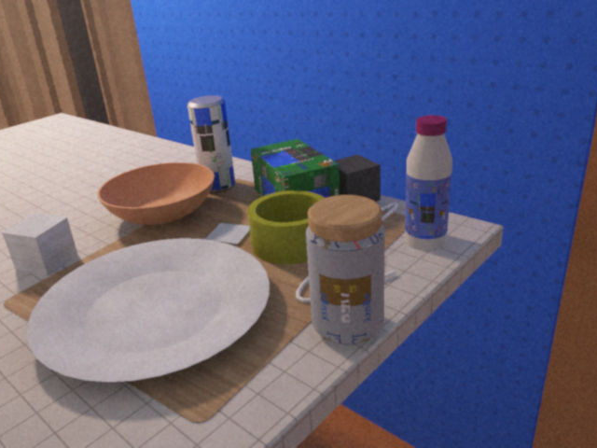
distance from camera to the block near (359,177)? Reply in plain English.
Answer: That's 69 centimetres.
Identify the one closer to the camera: the bowl near (157,192) or the bottle near (428,186). Reply in plain English.
Answer: The bottle is nearer.
Does the camera see point (398,340) at a greater distance than point (190,274)?
Answer: no
Is point (271,167) set back farther from the camera than point (260,134)?
Answer: no
Measure the bottle near (428,186) to the block near (359,177), straight line. Reply in plain English.
Answer: About 14 centimetres.
How far from the camera would you say point (227,151) is? Reply in plain English.
Answer: 76 centimetres from the camera.
